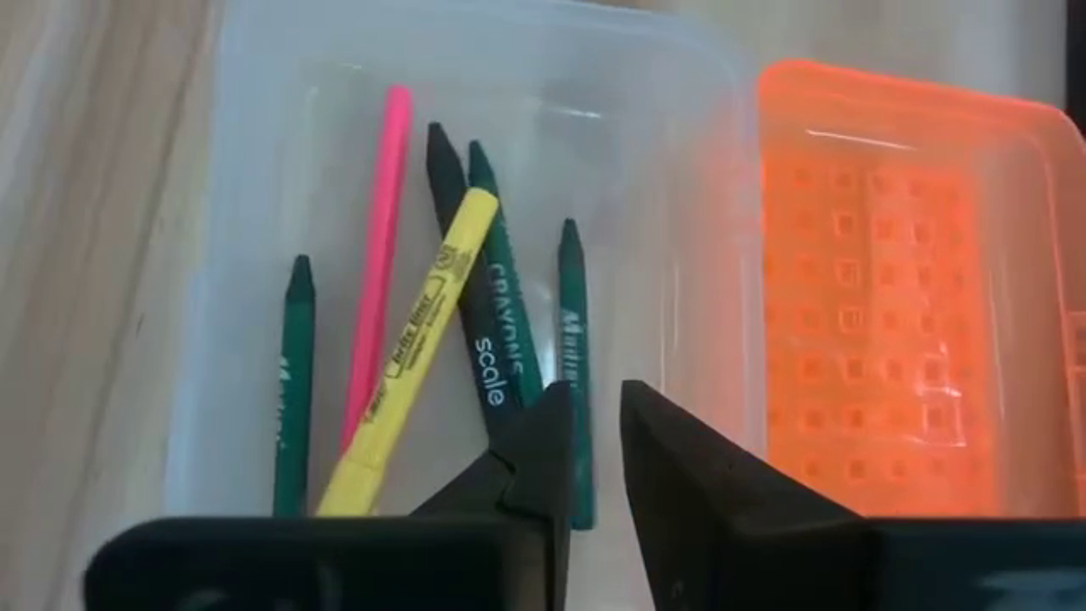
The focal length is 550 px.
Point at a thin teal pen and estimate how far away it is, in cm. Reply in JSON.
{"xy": [567, 282], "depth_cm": 16.6}
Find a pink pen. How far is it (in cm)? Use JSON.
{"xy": [397, 102], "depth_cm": 15.7}
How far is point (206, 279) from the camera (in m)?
0.148
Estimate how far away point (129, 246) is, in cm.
14.4
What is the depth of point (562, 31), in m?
0.171
